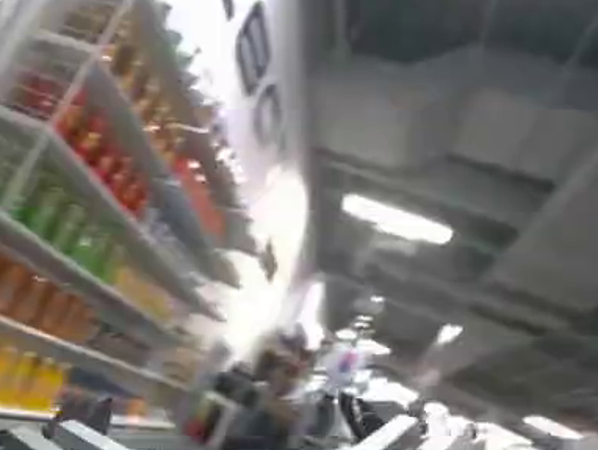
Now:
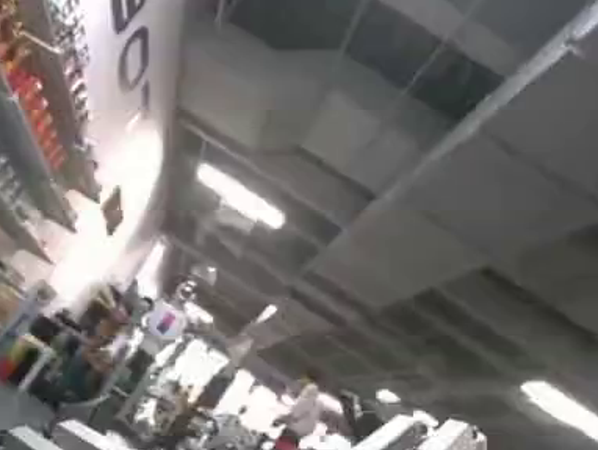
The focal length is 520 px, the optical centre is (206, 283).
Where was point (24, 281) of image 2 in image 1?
[202, 342]
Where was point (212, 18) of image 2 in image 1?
[332, 53]
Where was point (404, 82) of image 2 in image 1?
[566, 53]
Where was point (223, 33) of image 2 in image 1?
[347, 65]
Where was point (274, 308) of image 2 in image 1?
[455, 328]
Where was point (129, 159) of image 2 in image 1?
[276, 209]
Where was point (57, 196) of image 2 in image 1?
[220, 259]
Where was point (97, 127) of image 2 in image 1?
[245, 187]
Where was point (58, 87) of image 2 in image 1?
[209, 161]
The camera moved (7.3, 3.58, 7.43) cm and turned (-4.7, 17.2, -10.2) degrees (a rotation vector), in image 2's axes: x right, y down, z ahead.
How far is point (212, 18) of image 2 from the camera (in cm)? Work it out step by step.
Match in image 1: (332, 53)
Lens distortion: small
Without the rotation = (332, 53) rotated by (4.7, -17.2, 10.2) degrees = (218, 23)
Parallax in x = 218 − 212 = 6 px, too small to triangulate
Estimated depth ≈ 483.5 cm
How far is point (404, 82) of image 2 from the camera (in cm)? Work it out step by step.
Match in image 1: (566, 53)
Lens distortion: small
Without the rotation = (566, 53) rotated by (4.7, -17.2, 10.2) degrees = (410, 87)
Parallax in x = 410 − 404 = 6 px, too small to triangulate
Estimated depth ≈ 422.7 cm
